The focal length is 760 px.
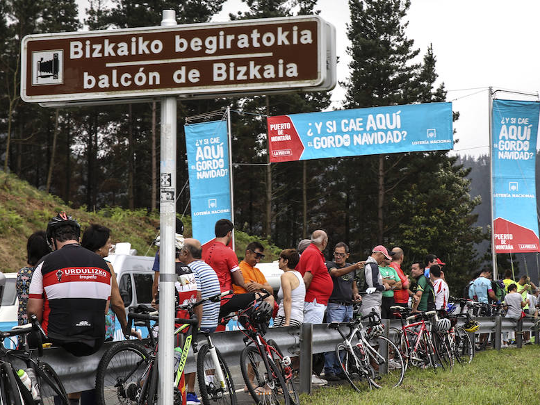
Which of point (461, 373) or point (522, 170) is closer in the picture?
point (461, 373)

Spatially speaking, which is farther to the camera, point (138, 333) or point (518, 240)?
point (518, 240)

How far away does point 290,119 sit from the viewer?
17.1 m

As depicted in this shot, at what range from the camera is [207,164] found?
1670 cm

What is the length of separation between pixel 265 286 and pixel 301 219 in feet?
173

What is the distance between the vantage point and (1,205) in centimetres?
2725

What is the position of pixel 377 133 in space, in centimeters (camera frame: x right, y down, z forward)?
(236, -153, 1682)

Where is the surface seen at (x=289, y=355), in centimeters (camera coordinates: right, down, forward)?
(22, 172, 859)

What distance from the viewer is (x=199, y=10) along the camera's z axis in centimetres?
4677

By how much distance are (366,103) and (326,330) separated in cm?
3916

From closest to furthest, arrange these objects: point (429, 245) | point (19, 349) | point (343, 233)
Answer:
point (19, 349) < point (429, 245) < point (343, 233)

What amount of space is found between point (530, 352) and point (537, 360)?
2.88 meters

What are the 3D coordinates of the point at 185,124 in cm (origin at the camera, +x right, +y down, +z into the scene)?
(-194, -179, 1754)

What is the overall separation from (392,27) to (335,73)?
4663 centimetres

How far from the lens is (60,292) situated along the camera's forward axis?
17.2 feet

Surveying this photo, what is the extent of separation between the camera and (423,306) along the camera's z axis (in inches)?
554

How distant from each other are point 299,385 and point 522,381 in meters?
3.68

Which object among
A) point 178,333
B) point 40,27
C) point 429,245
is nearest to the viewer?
point 178,333

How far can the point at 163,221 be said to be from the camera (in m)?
4.37

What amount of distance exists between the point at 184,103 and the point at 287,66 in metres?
44.8

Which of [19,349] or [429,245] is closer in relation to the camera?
[19,349]

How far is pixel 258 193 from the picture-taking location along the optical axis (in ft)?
197

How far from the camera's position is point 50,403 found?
4.93 meters
